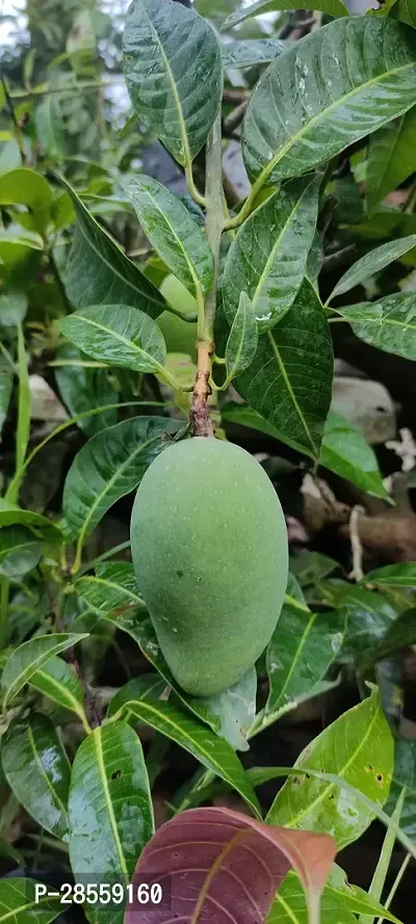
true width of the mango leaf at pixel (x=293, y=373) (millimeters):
45
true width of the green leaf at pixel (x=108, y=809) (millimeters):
35
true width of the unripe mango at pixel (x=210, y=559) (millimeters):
62
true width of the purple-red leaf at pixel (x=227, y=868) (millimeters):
44
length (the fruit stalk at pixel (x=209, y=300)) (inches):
6
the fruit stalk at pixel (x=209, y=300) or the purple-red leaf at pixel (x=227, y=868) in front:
purple-red leaf
